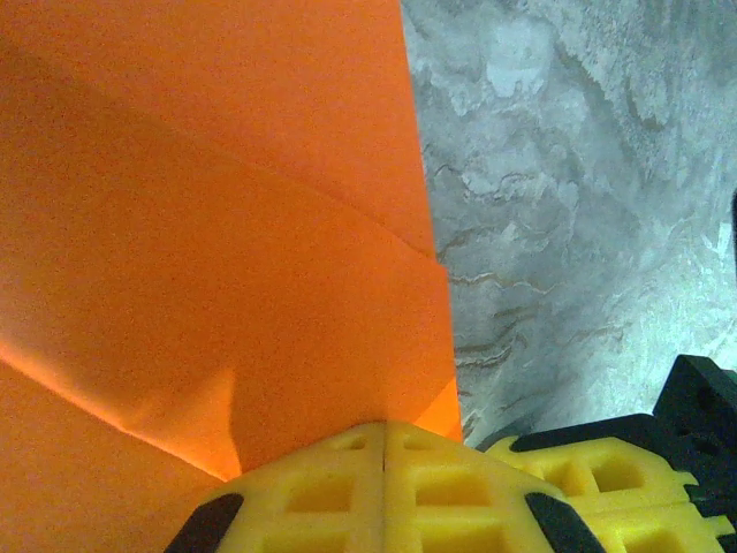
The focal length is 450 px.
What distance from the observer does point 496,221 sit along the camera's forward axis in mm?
103

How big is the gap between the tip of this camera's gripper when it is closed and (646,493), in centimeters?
5.9

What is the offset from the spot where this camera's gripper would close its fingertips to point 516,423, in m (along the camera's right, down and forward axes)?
(0.042, 0.009, 0.043)

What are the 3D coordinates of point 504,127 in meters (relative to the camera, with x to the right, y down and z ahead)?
(0.028, -0.032, 0.096)

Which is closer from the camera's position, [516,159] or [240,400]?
[240,400]

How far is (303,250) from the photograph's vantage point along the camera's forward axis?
0.066 m

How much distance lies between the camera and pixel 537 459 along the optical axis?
11.2 centimetres

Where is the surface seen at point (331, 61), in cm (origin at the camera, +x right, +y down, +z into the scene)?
(-0.6, -3.0, 6.3)

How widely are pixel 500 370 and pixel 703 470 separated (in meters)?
0.049

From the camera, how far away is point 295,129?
0.202 feet

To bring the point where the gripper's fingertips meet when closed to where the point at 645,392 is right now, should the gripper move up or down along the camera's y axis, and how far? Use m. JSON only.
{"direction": "down", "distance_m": 0.023}

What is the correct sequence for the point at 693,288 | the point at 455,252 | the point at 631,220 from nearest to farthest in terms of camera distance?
the point at 455,252, the point at 631,220, the point at 693,288

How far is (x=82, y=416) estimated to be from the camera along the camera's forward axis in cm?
5.2

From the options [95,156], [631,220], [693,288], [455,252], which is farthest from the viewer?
[693,288]

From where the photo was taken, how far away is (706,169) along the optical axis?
0.659ft

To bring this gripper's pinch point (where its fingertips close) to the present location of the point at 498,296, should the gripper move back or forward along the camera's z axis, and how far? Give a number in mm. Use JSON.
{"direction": "forward", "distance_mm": 18}

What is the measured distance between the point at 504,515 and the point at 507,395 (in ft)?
0.241

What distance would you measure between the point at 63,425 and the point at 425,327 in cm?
6.1

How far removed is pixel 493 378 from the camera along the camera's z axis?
4.73 inches

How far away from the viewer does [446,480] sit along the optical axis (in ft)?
0.231

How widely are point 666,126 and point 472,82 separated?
0.109m

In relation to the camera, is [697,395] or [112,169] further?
[697,395]

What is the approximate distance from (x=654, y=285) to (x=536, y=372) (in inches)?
3.69

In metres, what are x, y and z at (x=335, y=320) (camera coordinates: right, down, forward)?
(-0.006, 0.007, 0.073)

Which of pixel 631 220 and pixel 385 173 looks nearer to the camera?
pixel 385 173

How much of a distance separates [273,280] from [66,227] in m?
0.026

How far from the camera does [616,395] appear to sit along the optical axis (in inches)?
7.74
